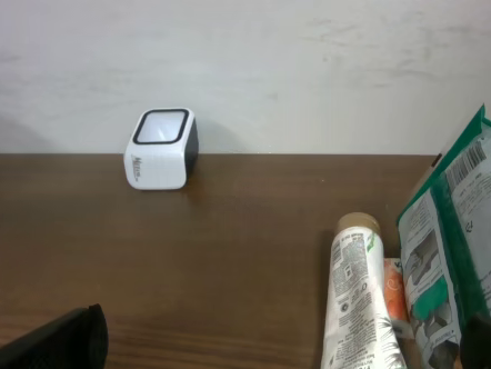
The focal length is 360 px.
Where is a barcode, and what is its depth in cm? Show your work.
Location: (471, 157)
Edge pixels: (448, 181), (482, 147)
Apparent size = sqrt((482 - 448)^2 + (181 - 147)^2) = 48 px
Real size ≈ 3.6 cm
Depth = focal length * real size / apparent size = 360 * 3.6 / 48 = 27.0 cm
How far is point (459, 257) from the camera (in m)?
0.235
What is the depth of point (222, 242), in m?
0.413
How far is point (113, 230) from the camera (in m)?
0.447
